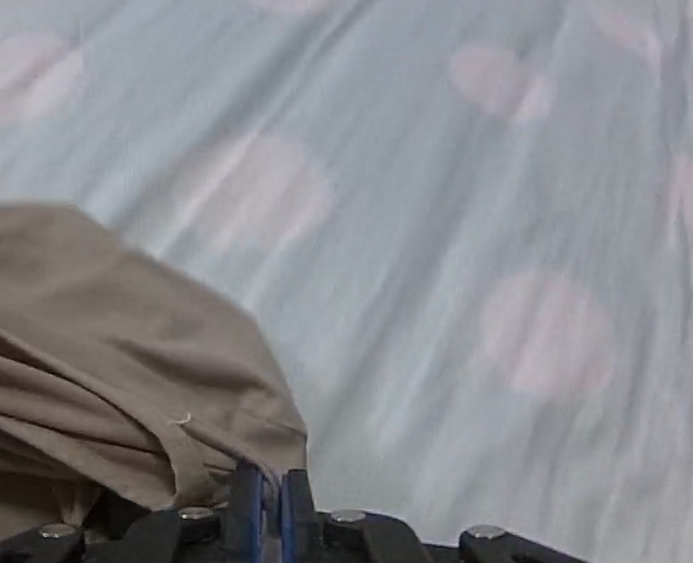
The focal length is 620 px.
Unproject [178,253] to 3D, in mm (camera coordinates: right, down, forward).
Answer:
(-69, -12, 257)

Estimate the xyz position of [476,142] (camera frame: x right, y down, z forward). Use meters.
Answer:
(0.071, -0.075, 0.336)

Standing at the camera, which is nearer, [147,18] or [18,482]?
[18,482]

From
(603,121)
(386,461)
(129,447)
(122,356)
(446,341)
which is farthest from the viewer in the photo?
(603,121)

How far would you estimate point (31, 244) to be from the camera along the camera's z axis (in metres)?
0.197

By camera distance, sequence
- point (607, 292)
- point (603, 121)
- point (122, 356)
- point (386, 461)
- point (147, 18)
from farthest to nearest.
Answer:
point (603, 121)
point (147, 18)
point (607, 292)
point (386, 461)
point (122, 356)

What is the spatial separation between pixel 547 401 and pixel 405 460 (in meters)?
0.072

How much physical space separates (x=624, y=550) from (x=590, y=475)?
0.036m

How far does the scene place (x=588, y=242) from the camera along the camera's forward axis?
1.038 feet

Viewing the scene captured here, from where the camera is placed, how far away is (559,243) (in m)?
0.310

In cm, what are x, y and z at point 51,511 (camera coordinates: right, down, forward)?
(-8.7, 6.8, 16.7)

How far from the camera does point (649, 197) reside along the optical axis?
35.2 centimetres

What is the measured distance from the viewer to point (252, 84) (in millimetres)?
323

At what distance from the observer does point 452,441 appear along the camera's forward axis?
0.240 metres

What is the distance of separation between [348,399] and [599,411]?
114 millimetres

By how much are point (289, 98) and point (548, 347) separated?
0.177 meters

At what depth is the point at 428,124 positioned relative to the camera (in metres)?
0.336

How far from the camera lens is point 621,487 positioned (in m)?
0.245

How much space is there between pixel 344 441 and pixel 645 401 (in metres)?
0.147

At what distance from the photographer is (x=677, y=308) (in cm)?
30.9

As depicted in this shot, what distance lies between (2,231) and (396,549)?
175mm

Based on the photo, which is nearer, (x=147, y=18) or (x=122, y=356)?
(x=122, y=356)

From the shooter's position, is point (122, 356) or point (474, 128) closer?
point (122, 356)
